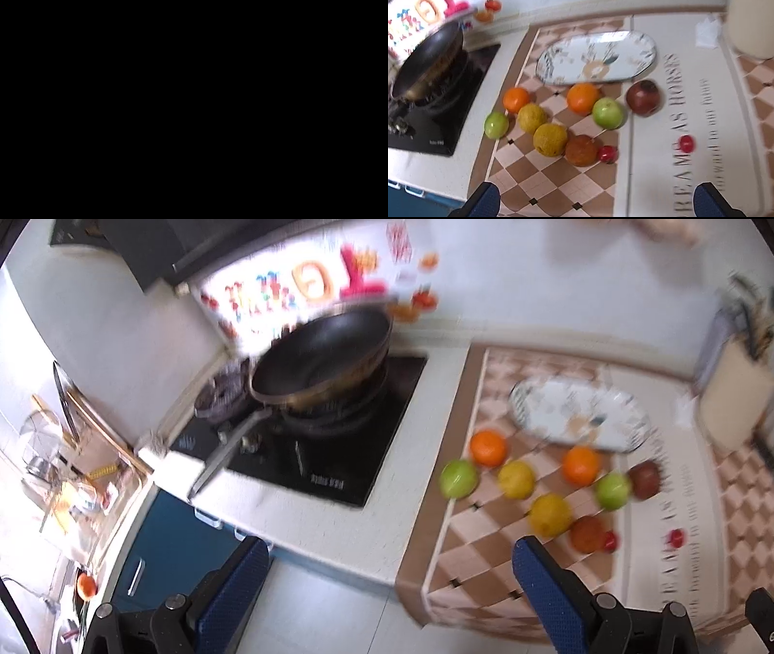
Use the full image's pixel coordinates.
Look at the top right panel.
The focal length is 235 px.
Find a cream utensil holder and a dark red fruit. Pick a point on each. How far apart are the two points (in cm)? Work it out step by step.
Cream utensil holder: at (762, 15), depth ≈ 35.4 cm
Dark red fruit: at (644, 97), depth ≈ 39.7 cm
Gap in the image plane ≈ 31.0 cm
Depth gap = 39.7 − 35.4 = 4.3 cm
Total distance = √(gap in the image plane² + depth gap²) = √(31.0² + 4.3²) = 31.3 cm
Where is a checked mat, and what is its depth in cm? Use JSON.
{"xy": [555, 186], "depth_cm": 40.1}
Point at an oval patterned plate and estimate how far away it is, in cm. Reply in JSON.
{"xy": [598, 57], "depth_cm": 54.3}
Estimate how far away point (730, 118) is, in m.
0.39
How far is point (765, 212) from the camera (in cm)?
29.4
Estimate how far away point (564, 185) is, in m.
0.40
